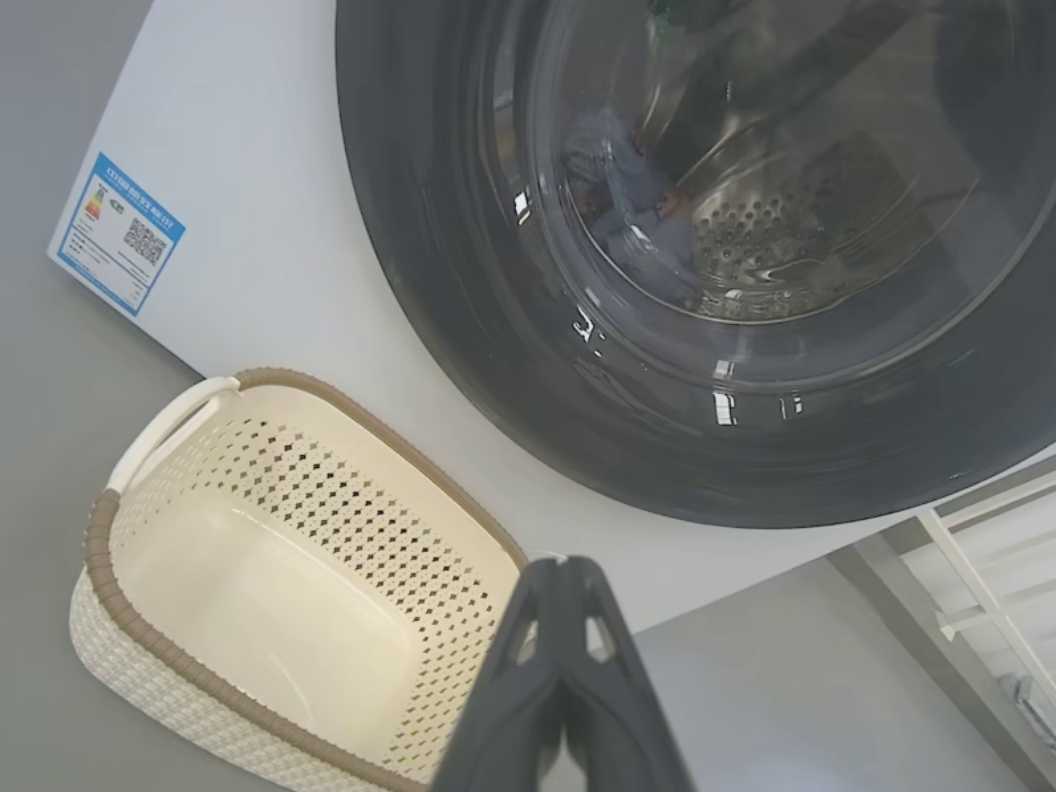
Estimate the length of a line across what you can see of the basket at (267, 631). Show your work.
Real size ≈ 23.4 cm
Edge pixels: (210, 751), (371, 416)
Size in the image = √((371 - 210)² + (751 - 416)²) = 372 px
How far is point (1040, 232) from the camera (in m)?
0.341
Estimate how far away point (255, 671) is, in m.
0.467
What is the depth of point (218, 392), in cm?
39.1
